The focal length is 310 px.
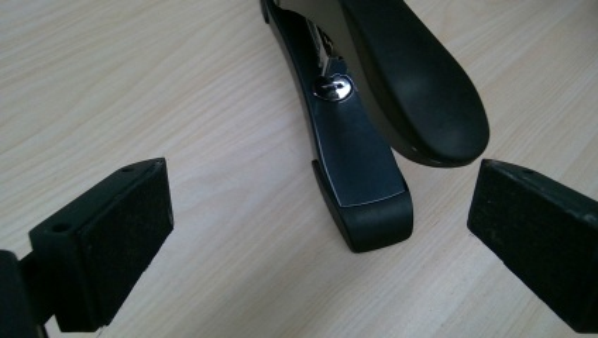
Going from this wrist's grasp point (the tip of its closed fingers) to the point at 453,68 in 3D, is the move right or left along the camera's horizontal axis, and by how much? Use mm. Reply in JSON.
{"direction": "right", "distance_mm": 46}

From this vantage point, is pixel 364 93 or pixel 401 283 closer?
pixel 364 93

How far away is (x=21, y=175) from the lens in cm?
18.5

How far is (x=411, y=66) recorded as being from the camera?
0.361ft

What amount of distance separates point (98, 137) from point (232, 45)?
117mm

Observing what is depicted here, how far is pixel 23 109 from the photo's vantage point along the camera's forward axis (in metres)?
0.20

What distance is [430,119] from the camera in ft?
0.34

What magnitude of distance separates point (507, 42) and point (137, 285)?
33.5 cm

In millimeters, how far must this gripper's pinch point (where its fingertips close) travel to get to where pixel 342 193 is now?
72

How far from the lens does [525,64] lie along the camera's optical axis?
0.837ft

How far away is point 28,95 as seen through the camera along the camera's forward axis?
0.681 feet

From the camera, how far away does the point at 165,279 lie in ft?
0.55

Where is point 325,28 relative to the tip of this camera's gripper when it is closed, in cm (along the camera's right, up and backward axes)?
(0.2, 6.7, -3.0)

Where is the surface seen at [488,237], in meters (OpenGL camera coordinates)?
(0.055, -0.020, -0.088)

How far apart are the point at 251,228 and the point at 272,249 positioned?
0.02m

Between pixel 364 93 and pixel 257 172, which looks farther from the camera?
pixel 257 172

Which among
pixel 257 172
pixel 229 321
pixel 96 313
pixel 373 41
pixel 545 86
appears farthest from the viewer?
pixel 545 86

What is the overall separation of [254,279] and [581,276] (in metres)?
0.14

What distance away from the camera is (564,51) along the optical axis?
10.42 inches

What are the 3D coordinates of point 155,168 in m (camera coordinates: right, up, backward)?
(-0.040, 0.000, -0.085)

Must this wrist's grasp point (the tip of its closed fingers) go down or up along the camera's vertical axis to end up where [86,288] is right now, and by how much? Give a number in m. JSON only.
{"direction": "down", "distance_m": 0.021}

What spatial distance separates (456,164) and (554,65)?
0.797 feet

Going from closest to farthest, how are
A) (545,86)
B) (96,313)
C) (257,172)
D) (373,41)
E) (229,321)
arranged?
(96,313)
(373,41)
(229,321)
(257,172)
(545,86)

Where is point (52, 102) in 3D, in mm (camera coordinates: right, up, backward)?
(-168, 46, -207)

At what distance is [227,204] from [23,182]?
0.12 meters

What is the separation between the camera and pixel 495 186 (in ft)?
0.28

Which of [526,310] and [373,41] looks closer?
[373,41]
